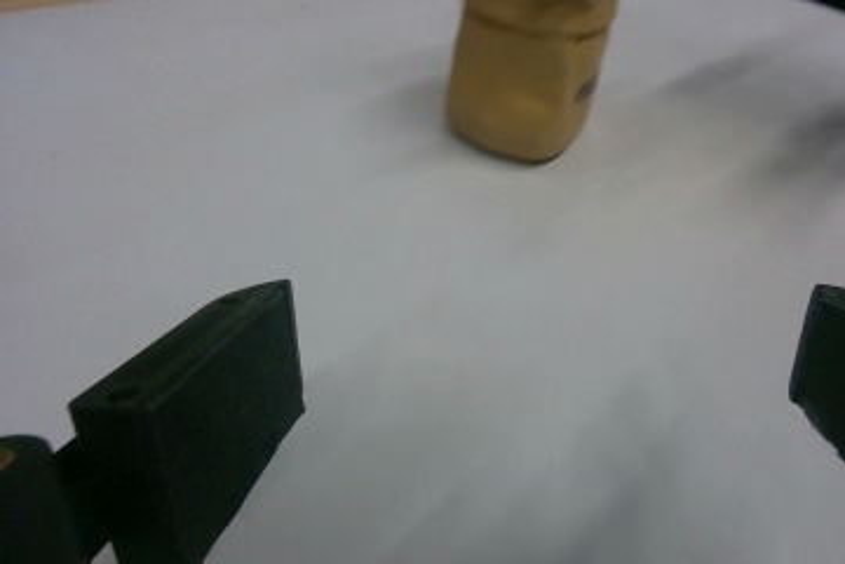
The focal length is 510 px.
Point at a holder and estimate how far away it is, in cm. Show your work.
Position in the image: (531, 76)
Endpoints: (455, 56), (595, 86)
Size in the image = √((595 - 455)² + (86 - 56)²) = 143 px
Physical size ≈ 6.6 cm
Depth = focal length · physical size / size in the image = 510 · 6.6 / 143 = 23.5 cm
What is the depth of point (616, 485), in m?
0.143
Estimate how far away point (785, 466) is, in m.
0.154
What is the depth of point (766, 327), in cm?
19.3
